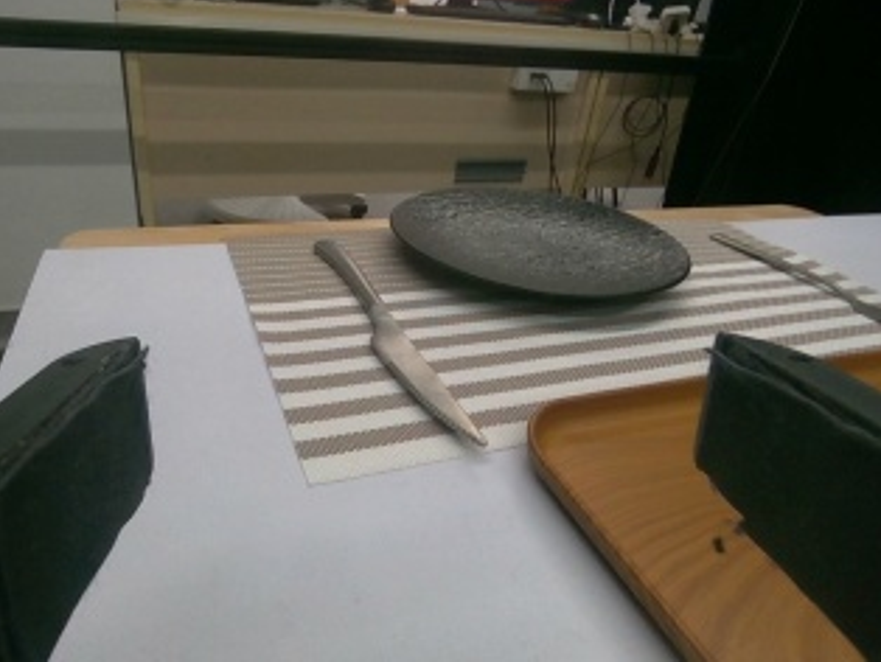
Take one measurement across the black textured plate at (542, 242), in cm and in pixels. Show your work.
Physical size ≈ 19.9 cm
Edges: (397, 210), (685, 274)
Size in pixels = √((685 - 397)² + (274 - 210)²) = 295 px
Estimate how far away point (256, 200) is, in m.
1.97
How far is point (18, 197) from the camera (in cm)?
129.5
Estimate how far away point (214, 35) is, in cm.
100.1
